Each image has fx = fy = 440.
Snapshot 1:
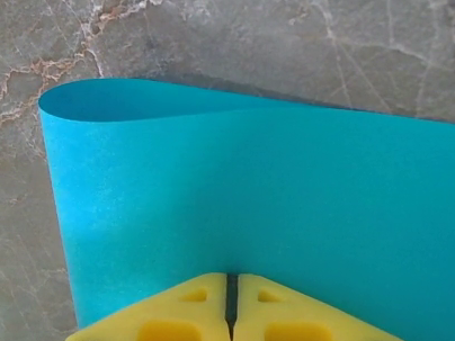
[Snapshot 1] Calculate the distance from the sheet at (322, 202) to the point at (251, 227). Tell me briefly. Roughly 16 mm in a straight line.
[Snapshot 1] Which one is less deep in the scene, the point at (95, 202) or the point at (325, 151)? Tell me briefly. I'd say the point at (325, 151).
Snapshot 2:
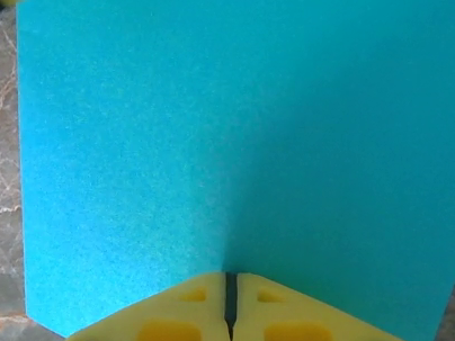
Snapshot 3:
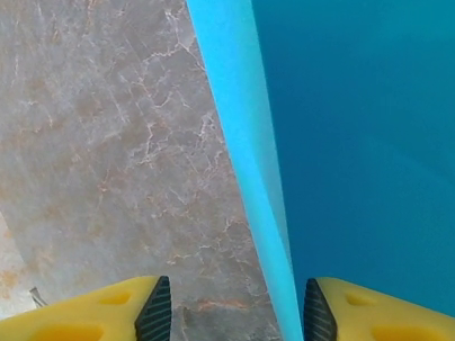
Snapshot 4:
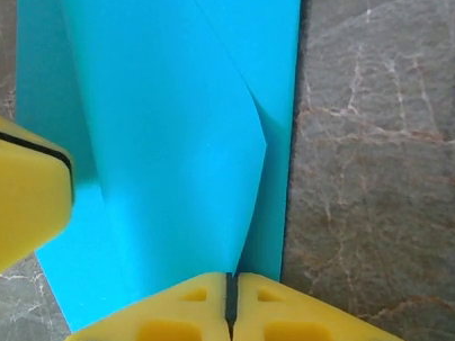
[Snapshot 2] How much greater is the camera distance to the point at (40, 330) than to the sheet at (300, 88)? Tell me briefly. Something like 58 mm.
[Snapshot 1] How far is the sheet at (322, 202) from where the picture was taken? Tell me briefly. Looks like 79 mm.
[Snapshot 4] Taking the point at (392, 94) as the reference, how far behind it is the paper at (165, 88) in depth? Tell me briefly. Something like 22 mm.
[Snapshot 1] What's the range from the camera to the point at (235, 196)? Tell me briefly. 87 mm, roughly.
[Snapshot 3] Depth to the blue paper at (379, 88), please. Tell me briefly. Estimated at 108 mm.
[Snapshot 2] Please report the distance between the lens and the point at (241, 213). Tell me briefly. 88 mm, roughly.
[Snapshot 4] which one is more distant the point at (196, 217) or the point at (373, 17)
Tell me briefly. That's the point at (196, 217).
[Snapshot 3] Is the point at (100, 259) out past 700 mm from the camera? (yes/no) no
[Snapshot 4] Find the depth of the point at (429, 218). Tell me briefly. Maybe 74 mm.
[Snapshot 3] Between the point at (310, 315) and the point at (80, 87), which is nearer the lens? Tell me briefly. The closer one is the point at (310, 315).
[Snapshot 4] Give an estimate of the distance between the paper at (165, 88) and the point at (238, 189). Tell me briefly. Around 28 mm, point to point.
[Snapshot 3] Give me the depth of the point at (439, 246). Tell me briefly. It's roughly 116 mm from the lens.
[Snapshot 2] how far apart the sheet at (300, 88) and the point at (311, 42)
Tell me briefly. I get 8 mm.
